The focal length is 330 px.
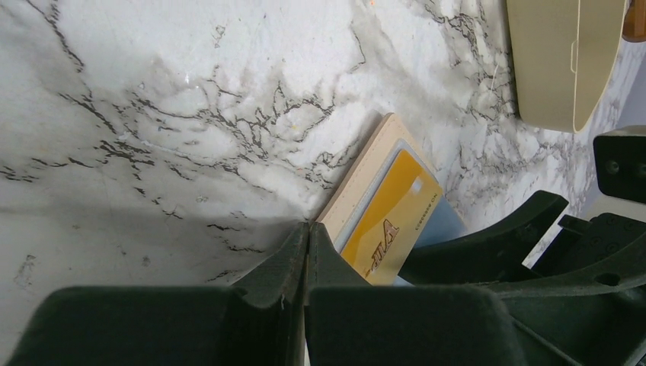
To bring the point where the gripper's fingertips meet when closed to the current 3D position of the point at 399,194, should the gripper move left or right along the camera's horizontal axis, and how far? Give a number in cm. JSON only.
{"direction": "right", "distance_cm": 4.7}

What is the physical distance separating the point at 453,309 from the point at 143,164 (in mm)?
99

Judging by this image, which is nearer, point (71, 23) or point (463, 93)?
point (71, 23)

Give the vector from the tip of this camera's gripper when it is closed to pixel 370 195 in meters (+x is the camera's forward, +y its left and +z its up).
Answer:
(0.018, -0.030, 0.014)

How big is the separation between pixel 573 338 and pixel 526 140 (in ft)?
0.720

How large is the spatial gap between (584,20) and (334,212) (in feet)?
0.970

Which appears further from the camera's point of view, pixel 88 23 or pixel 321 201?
pixel 321 201

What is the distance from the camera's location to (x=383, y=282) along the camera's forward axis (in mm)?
190

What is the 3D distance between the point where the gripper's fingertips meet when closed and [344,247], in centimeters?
2.4

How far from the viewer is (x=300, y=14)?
0.122 meters

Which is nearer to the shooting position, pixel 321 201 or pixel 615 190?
pixel 321 201

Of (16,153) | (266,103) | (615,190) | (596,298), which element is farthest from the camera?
(615,190)

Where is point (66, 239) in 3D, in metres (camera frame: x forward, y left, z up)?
(0.093, 0.074, -0.015)

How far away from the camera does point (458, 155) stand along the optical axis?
23.5cm

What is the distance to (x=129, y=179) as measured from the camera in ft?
0.325

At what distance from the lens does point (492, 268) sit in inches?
8.13

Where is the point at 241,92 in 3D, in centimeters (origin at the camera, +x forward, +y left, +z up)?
(11.5, 2.9, 3.3)

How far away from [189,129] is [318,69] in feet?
0.188

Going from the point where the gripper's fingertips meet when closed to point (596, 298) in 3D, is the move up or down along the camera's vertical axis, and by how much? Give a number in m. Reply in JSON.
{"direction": "down", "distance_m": 0.032}

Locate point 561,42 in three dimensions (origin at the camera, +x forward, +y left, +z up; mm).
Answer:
(209, -151, 93)

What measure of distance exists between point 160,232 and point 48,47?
0.194 ft

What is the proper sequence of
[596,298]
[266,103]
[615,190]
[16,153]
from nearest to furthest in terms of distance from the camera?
[16,153] < [266,103] < [596,298] < [615,190]

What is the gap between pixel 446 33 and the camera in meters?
0.185

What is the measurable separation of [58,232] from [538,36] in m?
0.273

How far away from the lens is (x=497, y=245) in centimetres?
20.5

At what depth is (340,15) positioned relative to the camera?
134 mm

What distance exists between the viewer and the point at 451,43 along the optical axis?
0.626ft
